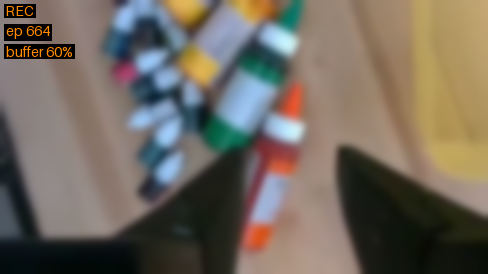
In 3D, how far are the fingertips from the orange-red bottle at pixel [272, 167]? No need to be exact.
The gap from the gripper tips to the orange-red bottle at pixel [272, 167] is around 14 centimetres.
